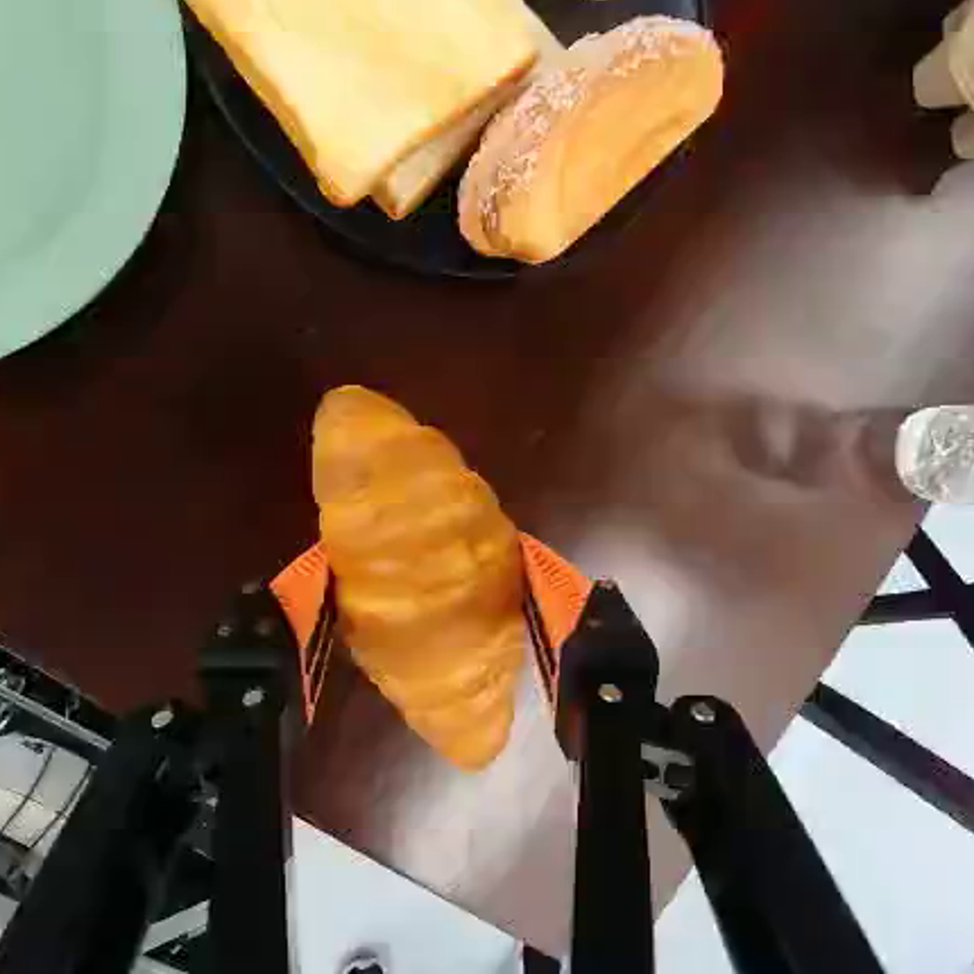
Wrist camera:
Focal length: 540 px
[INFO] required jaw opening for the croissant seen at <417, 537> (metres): 0.058
